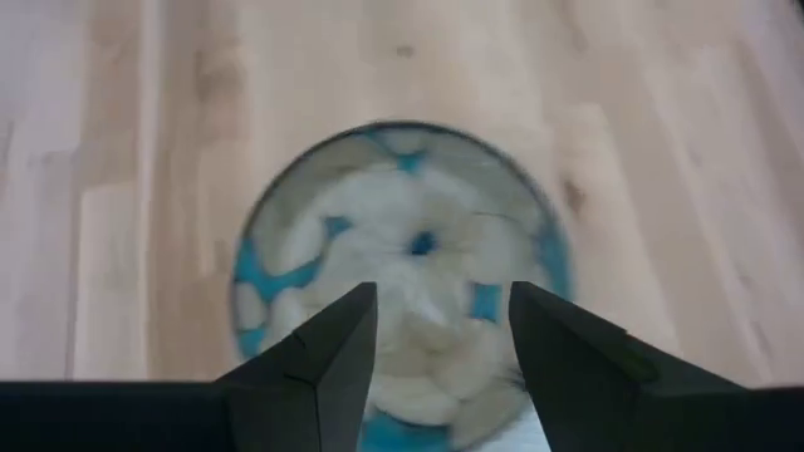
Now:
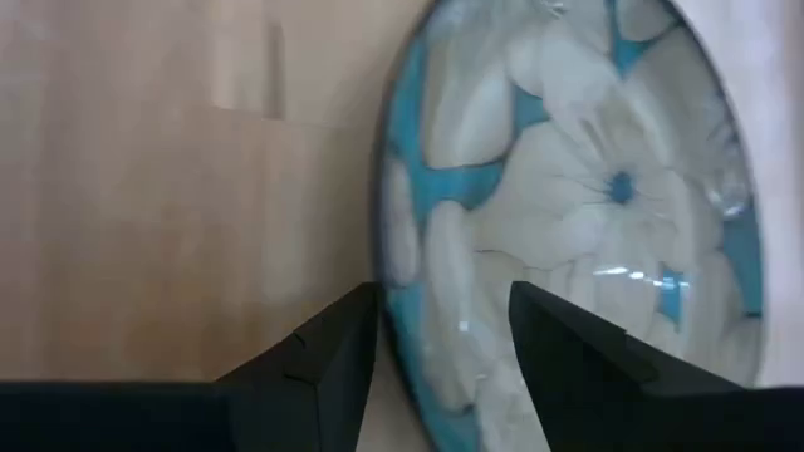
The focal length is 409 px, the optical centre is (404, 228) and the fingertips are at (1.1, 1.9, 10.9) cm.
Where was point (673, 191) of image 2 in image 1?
[483, 227]
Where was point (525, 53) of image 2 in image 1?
[328, 197]
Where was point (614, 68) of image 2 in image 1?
[405, 173]
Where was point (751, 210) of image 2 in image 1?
[550, 223]
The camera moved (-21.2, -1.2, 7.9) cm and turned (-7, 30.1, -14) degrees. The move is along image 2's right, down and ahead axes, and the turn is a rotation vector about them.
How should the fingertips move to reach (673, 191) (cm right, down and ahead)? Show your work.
Same point in image 1: (483, 227)
Lens distortion: small
Corrected for the turn = (483, 227) rotated by (7, -30.1, 14) degrees = (268, 168)
Parallax in x = 268 − 673 = -405 px
Pixels from centre = 268 − 404 = -136 px
Depth = (focal length × move right − pixels from centre × move ahead) / parallax = (409 × (-21.2) − (-136) × 7.9) / (-405) = (-8670.8 − (-1074.4)) / (-405) = -7596.4 / (-405) = 18.8 cm
Right of the camera = (x − centre x) × depth / focal length = (673 − 404) × 18.8 / 409 = 12.4 cm
Down from the camera = (y − centre y) × depth / focal length = (191 − 228) × 18.8 / 409 = -1.7 cm
From the fingertips = (right, down, depth) − fingertips = (12.4, -1.7, 18.8) − (1.1, 1.9, 10.9) = (11.3, -3.6, 7.9) cm
Would the fingertips close on that exact spot? no
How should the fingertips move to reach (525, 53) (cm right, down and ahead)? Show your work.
Same point in image 1: (328, 197)
Lens distortion: small
Corrected for the turn = (328, 197) rotated by (7, -30.1, 14) degrees = (72, 73)
Parallax in x = 72 − 525 = -453 px
Pixels from centre = 72 − 404 = -332 px
Depth = (focal length × move right − pixels from centre × move ahead) / parallax = (409 × (-21.2) − (-332) × 7.9) / (-453) = (-8670.8 − (-2622.8)) / (-453) = -6048 / (-453) = 13.4 cm
Right of the camera = (x − centre x) × depth / focal length = (525 − 404) × 13.4 / 409 = 4.0 cm
Down from the camera = (y − centre y) × depth / focal length = (53 − 228) × 13.4 / 409 = -5.7 cm
From the fingertips = (right, down, depth) − fingertips = (4.0, -5.7, 13.4) − (1.1, 1.9, 10.9) = (2.9, -7.6, 2.5) cm
Would the fingertips close on that exact spot? no
